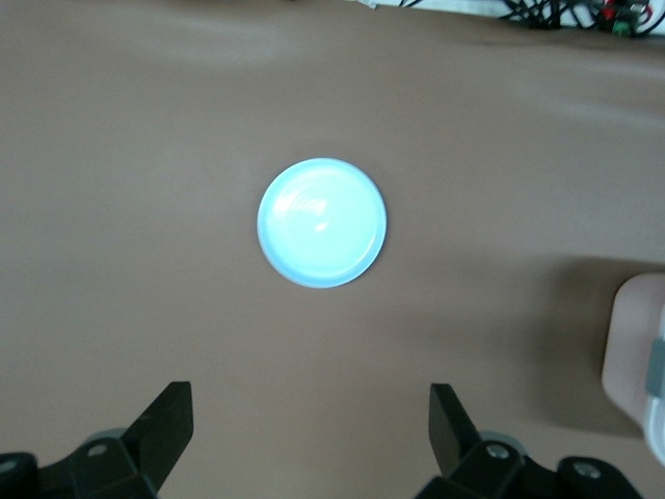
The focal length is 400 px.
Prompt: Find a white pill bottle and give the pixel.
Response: I don't see the white pill bottle anywhere in the frame.

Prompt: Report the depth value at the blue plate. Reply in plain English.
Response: Along the camera's viewing axis, the blue plate is 59.1 cm out.

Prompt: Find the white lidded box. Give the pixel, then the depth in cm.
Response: x=639, y=355, 48.7 cm

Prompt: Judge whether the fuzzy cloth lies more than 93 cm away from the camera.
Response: I can't tell, because I don't see any fuzzy cloth.

